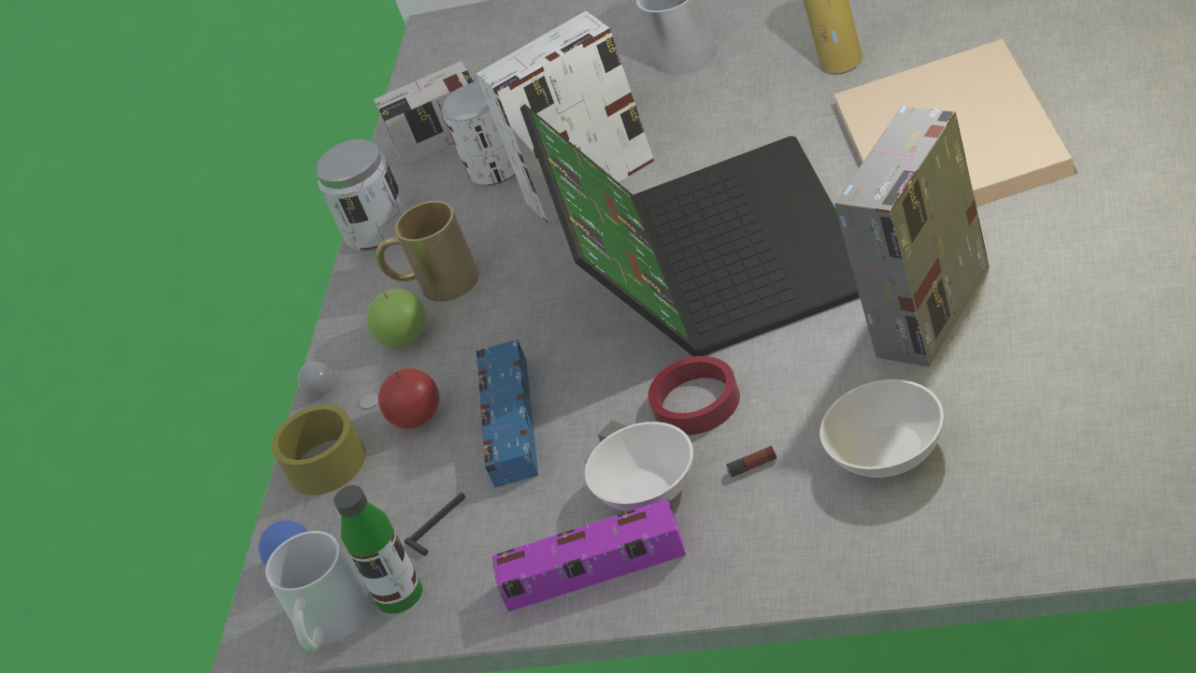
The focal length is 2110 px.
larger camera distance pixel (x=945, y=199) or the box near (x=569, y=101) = the box near (x=569, y=101)
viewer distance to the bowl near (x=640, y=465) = 2.17 metres
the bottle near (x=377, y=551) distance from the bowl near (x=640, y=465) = 0.29 metres
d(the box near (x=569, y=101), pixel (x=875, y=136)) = 0.36 metres
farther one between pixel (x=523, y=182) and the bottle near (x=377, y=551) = pixel (x=523, y=182)
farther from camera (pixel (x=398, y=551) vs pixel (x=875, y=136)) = pixel (x=875, y=136)
